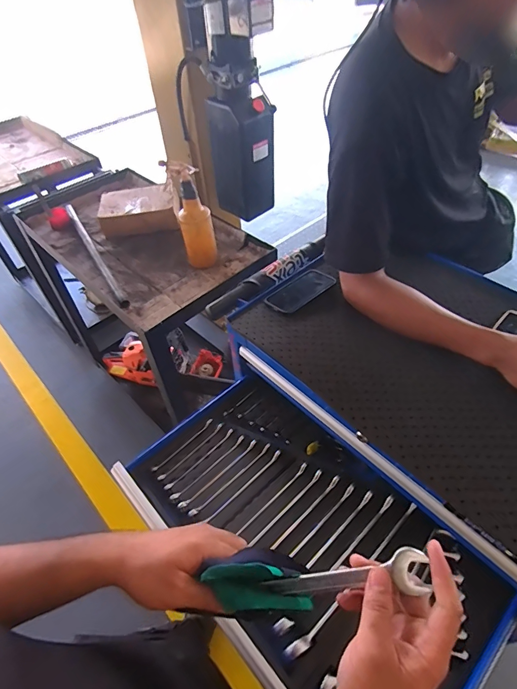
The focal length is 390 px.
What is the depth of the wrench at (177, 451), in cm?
77.0
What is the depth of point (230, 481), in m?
0.714
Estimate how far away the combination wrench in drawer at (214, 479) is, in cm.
72.6
